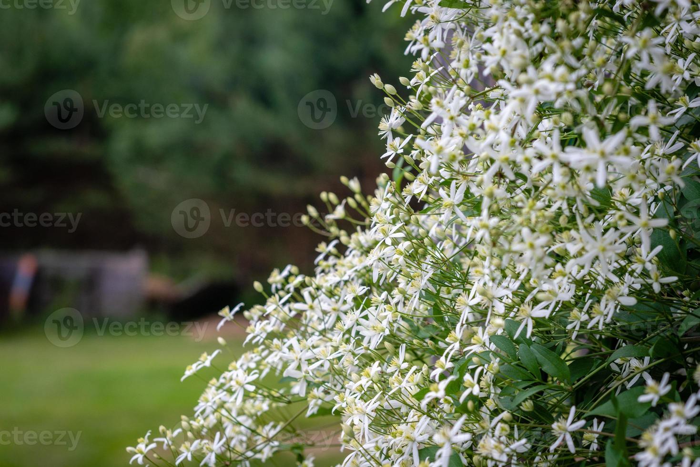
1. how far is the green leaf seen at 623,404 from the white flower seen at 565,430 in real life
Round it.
They're about 4 centimeters apart.
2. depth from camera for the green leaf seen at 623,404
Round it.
I'd say 58 centimeters.
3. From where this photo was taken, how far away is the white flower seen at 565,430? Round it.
Close to 59 centimeters.
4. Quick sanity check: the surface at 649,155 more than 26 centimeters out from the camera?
yes
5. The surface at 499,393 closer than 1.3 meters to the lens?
yes
